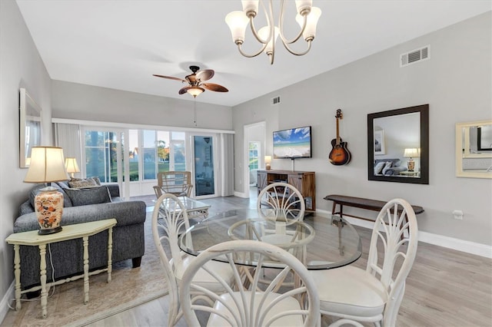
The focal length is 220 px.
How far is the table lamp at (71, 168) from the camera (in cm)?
417.6
